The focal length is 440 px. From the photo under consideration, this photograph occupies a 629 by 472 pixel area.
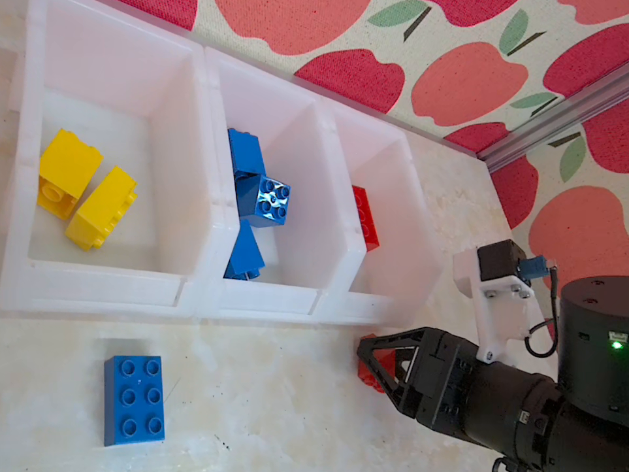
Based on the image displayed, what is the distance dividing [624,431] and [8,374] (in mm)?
349

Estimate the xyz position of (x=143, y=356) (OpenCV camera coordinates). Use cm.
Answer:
(-10.9, 7.2, 26.0)

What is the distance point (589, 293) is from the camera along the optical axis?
284 mm

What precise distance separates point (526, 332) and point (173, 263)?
10.91 inches

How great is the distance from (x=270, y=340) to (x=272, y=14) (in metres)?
0.340

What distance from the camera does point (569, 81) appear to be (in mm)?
769

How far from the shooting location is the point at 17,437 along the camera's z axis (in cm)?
21.0

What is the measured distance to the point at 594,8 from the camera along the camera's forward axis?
2.128 feet

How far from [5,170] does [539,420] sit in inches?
14.94

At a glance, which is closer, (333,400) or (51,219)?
(51,219)

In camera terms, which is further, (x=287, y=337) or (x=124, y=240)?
(x=287, y=337)

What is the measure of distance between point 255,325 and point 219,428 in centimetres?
8.4

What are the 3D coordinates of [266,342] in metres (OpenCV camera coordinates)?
(-0.042, 0.083, 0.359)

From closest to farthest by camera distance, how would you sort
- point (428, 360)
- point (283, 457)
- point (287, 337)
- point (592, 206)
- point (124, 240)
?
point (124, 240)
point (283, 457)
point (428, 360)
point (287, 337)
point (592, 206)

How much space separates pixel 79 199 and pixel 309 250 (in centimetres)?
18.6

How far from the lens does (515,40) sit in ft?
2.164

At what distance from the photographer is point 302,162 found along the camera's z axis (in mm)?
395

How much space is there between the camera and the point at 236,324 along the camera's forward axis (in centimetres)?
34.4

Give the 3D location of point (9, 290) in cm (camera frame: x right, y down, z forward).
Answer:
(-16.2, 2.7, 20.4)

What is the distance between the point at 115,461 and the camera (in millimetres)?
242

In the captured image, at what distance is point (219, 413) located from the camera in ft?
0.997

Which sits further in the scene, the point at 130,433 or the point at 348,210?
the point at 348,210

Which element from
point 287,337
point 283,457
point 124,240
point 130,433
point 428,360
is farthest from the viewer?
point 287,337
